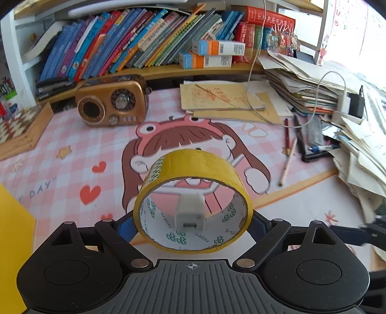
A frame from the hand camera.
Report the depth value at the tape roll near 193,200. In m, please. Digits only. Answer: 0.149
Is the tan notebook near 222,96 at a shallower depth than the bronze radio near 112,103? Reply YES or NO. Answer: NO
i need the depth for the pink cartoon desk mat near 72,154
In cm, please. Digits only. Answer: 26.2
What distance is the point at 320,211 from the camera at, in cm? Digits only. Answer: 20.1
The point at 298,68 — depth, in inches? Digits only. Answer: 13.7
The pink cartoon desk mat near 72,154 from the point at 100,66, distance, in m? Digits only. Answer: 0.296
